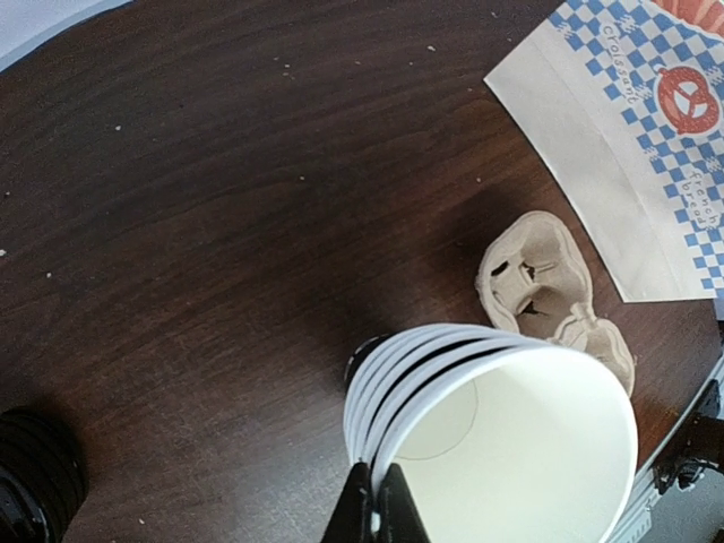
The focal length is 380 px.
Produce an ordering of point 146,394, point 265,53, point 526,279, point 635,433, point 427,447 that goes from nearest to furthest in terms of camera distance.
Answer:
point 635,433, point 427,447, point 146,394, point 265,53, point 526,279

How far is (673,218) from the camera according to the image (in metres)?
0.248

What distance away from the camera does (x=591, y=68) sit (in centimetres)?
22.5

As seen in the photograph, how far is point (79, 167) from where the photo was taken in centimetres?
22.4

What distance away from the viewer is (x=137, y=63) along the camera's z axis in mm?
238

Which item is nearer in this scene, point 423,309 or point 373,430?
point 373,430

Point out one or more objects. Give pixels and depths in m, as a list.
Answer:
- top cup (509, 453): 0.148 m

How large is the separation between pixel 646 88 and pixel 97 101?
0.419 metres

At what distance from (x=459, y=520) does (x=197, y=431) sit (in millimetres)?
193

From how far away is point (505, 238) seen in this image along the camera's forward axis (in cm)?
26.2

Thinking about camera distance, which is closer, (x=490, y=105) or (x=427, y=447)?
(x=427, y=447)

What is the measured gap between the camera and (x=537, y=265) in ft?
1.002

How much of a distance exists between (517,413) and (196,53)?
33.6 centimetres

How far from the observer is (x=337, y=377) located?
27.1 centimetres

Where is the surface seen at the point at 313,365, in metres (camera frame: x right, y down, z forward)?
(-0.041, 0.060, 0.266)

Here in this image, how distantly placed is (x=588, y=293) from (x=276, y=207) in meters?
0.261

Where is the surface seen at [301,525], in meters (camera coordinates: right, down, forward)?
(-0.055, 0.190, 0.254)

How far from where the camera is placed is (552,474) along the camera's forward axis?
0.400ft
